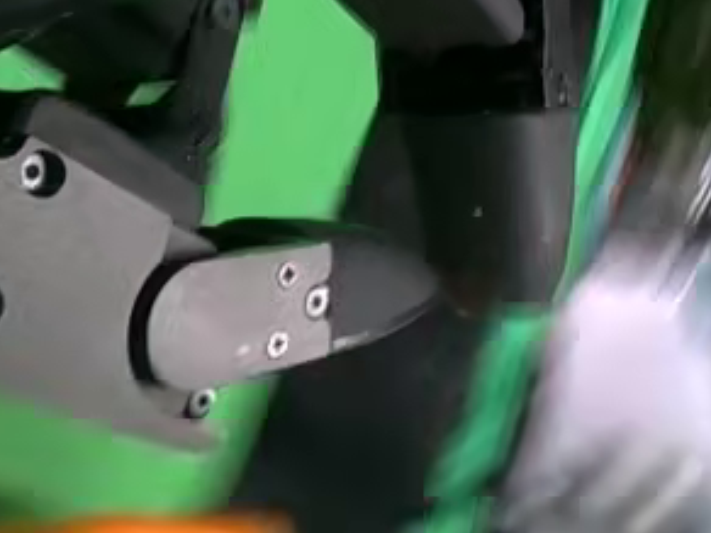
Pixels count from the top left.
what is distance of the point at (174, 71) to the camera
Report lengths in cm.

12.9 cm

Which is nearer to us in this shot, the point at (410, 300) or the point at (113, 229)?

the point at (113, 229)

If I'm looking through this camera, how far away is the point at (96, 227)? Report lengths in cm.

8.9 cm

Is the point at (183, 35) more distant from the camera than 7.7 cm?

yes

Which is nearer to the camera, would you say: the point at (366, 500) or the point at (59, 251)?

the point at (59, 251)

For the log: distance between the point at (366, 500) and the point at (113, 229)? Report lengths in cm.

79.5 cm

